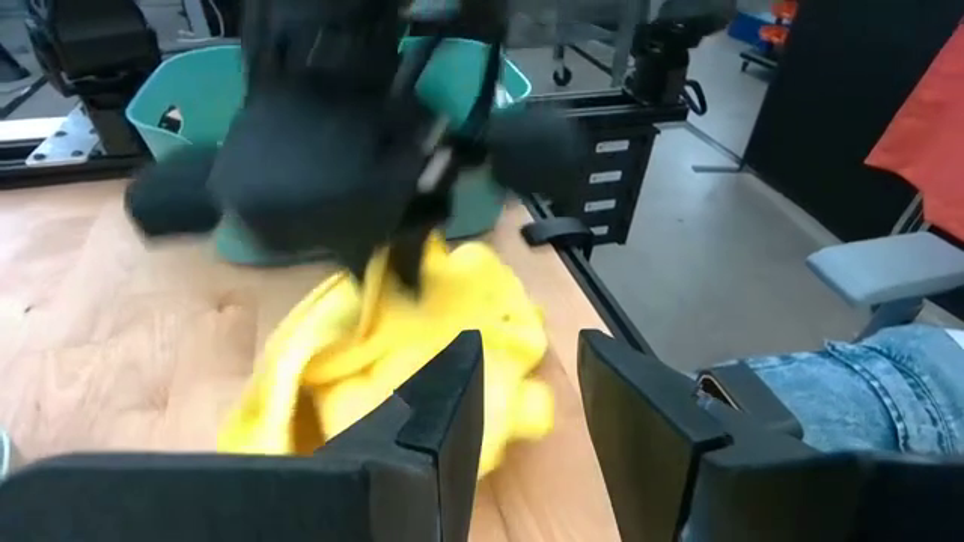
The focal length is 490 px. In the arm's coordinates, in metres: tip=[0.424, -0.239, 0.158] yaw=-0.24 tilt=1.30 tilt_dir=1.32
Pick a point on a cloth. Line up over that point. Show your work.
Cloth: at (359, 336)
Spot straight below the gripper: below the image
Error right in the image ≈ -0.070 m
Error up in the image ≈ 0.101 m
Image right, in the arm's axes = (cos(yaw), sin(yaw)) = (cos(-0.24), sin(-0.24)) = (0.971, -0.238)
Image up, in the arm's axes = (-sin(yaw), cos(yaw)) = (0.238, 0.971)
Move = error right · image right + error up · image up = -0.070 · (0.971, -0.238) + 0.101 · (0.238, 0.971) = (-0.044, 0.115) m
New position = tip + move = (0.424, -0.239) + (-0.044, 0.115) = (0.380, -0.124) m
Length of the move = √((-0.044)² + 0.115²) = 0.123 m
Already lined up (within 0.02 m)? 0.123 ≥ 0.02, so no
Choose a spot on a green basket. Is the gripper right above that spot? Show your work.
Green basket: at (196, 85)
Spot straight below the gripper: below the image
Error right in the image ≈ -0.250 m
Error up in the image ≈ 0.336 m
Image right, in the arm's axes = (cos(yaw), sin(yaw)) = (cos(-0.24), sin(-0.24)) = (0.971, -0.238)
Image up, in the arm's axes = (-sin(yaw), cos(yaw)) = (0.238, 0.971)
Move = error right · image right + error up · image up = -0.250 · (0.971, -0.238) + 0.336 · (0.238, 0.971) = (-0.163, 0.386) m
New position = tip + move = (0.424, -0.239) + (-0.163, 0.386) = (0.261, 0.147) m
Length of the move = √((-0.163)² + 0.386²) = 0.419 m
Lined up (within 0.02 m)? 0.419 ≥ 0.02, so no
